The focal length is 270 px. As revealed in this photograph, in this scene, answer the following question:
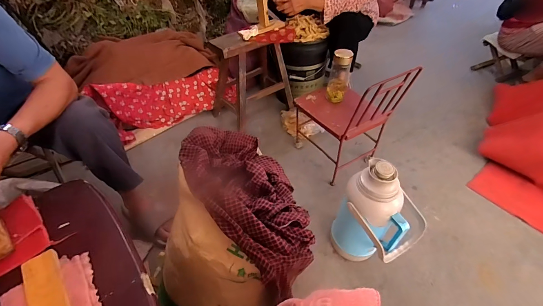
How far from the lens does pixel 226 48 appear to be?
107.0 centimetres

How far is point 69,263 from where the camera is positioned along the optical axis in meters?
0.46

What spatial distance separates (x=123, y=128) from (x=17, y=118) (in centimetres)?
70.2

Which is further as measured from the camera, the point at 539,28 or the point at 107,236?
the point at 539,28

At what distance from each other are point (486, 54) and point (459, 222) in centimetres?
144.7

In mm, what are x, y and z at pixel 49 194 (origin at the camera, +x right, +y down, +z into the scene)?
(-461, 86, 565)

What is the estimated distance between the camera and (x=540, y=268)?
0.87 metres

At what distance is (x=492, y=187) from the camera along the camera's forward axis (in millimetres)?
1105

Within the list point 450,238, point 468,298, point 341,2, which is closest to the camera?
point 468,298

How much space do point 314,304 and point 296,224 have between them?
22.4 cm

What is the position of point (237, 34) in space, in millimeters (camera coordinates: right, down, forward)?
(-142, -492, 1132)

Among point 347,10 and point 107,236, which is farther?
point 347,10

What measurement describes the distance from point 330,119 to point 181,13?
4.262 ft

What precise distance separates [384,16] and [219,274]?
2.64 metres

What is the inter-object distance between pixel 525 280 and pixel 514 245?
124 mm

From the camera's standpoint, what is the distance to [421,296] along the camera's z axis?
824 millimetres

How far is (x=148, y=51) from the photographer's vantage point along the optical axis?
138.8 cm

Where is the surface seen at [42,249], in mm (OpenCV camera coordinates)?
(-403, 169, 479)

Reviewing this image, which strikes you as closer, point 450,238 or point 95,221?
point 95,221

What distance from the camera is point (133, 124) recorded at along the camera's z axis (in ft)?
4.20

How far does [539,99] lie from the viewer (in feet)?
3.59

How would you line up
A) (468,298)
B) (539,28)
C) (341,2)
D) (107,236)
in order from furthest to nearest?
(539,28) → (341,2) → (468,298) → (107,236)

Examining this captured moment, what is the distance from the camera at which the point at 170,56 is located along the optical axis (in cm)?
139.5
